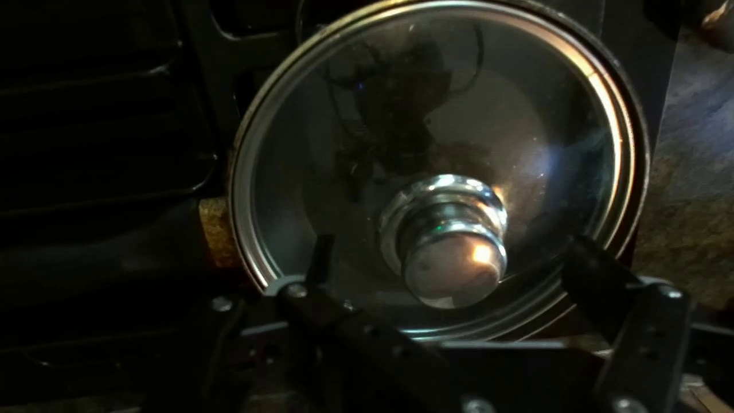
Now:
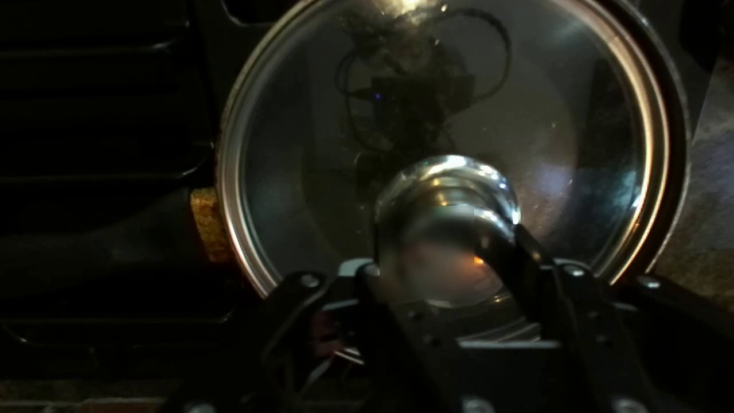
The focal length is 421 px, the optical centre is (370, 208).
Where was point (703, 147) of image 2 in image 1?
[673, 110]
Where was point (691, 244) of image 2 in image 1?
[669, 200]
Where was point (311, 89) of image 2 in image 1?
[316, 100]
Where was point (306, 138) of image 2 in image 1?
[315, 145]
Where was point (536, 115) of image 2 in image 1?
[525, 103]
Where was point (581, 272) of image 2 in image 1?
on the gripper
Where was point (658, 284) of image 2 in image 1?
on the gripper
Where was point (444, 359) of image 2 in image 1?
on the gripper
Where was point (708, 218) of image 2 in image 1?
[682, 176]
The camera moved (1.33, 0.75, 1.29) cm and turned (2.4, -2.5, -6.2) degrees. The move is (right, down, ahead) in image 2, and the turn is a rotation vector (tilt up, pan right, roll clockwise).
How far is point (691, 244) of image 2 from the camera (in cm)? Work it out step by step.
In image 1: (669, 200)
Lens distortion: small
Corrected for the turn = (669, 200) rotated by (-2.4, 2.5, 6.2) degrees = (696, 252)
Disparity in y = 252 - 244 = 8 px, too small to triangulate
Depth ≈ 30.1 cm
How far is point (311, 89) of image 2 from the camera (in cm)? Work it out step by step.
In image 1: (316, 100)
Lens distortion: small
Corrected for the turn = (316, 100) rotated by (-2.4, 2.5, 6.2) degrees = (346, 115)
Disparity in x = 346 - 311 = 35 px
Pixels from centre = 346 - 370 = -24 px
Depth = (focal length · move right - pixels from centre · move ahead) / disparity = (421 · 1.33 - (-24) · 1.29) / 35 = (559.93 - (-30.96)) / 35 = 590.89 / 35 = 16.9 cm
